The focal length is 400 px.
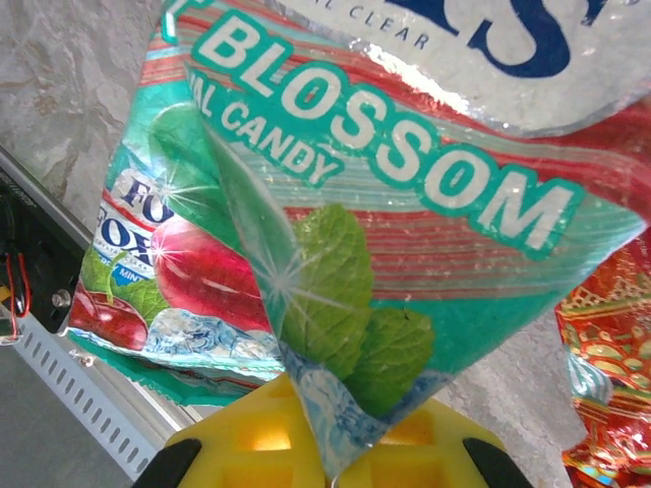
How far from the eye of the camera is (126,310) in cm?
9.9

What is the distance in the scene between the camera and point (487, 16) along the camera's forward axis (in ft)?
0.191

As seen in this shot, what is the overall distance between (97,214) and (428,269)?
0.303m

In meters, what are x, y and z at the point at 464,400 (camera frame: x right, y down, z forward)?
(0.077, 0.088, 0.222)

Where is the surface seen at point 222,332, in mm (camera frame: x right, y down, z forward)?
(-26, 22, 97)

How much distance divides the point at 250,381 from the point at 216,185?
0.060 metres

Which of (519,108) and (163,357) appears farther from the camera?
(163,357)

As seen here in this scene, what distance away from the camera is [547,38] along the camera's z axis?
0.057 m

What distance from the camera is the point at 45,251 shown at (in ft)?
0.988

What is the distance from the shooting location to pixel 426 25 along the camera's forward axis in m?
0.060

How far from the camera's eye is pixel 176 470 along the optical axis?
0.183 feet

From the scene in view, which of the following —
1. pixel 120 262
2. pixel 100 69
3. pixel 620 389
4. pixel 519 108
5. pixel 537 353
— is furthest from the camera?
pixel 100 69

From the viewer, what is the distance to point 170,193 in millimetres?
82

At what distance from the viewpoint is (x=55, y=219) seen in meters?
0.306

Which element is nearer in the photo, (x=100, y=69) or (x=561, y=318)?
(x=561, y=318)

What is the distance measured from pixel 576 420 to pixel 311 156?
22.3cm

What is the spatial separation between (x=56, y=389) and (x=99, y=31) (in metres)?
0.284

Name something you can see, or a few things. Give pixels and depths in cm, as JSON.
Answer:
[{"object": "green-red packet", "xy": [387, 224], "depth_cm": 5.8}]
